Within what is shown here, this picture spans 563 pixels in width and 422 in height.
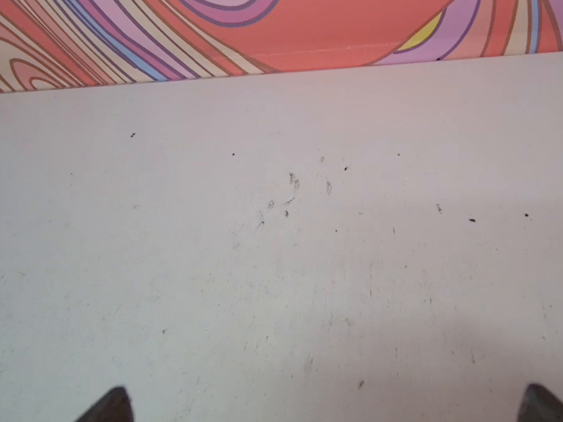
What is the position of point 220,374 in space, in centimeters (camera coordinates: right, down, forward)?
(-2.8, 7.3, 20.7)

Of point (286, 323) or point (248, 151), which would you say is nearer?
point (286, 323)

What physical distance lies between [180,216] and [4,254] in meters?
0.12

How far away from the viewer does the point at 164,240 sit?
27.9cm

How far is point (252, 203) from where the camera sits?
28.5 cm

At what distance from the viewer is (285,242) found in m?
0.25

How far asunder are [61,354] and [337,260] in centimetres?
15.5

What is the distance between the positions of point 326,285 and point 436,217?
7.9 cm

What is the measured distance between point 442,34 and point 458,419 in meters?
0.34

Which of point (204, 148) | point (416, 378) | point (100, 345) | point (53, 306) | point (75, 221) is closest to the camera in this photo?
point (416, 378)

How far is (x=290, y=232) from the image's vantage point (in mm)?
260

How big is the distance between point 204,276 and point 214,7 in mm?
290

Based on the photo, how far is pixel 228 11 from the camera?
0.42 metres

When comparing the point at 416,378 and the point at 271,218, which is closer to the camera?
the point at 416,378

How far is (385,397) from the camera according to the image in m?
0.18

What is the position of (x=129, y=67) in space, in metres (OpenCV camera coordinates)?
(-0.177, -0.160, 0.488)

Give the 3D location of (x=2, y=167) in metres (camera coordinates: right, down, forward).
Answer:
(-0.245, -0.038, 0.385)

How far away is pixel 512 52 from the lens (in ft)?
1.23

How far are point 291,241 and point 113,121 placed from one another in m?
0.25

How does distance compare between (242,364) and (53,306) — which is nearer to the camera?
(242,364)

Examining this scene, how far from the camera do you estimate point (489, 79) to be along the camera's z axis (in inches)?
12.81

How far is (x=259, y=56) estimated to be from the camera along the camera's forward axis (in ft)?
1.45

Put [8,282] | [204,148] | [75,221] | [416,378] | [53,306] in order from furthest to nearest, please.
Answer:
[204,148], [75,221], [8,282], [53,306], [416,378]
